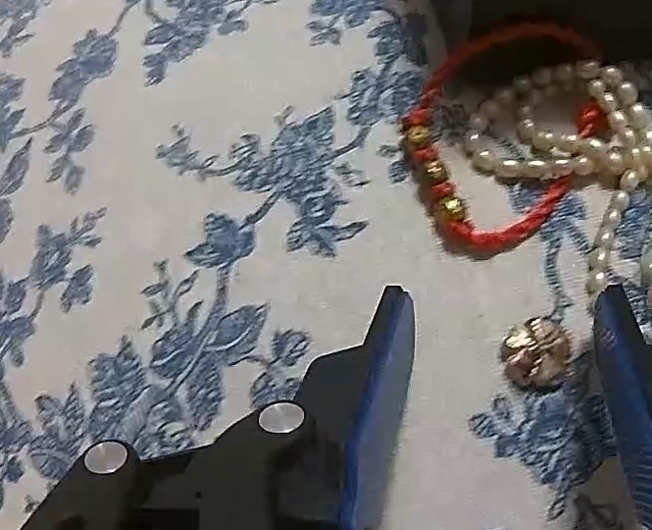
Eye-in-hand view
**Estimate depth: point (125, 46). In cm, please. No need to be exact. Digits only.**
19

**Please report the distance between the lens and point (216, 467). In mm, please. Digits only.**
80

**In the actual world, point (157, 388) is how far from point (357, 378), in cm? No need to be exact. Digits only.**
6

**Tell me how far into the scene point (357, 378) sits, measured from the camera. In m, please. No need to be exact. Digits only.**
0.10

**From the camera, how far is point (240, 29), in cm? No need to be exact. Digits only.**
19

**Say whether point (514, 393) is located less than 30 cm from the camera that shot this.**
yes

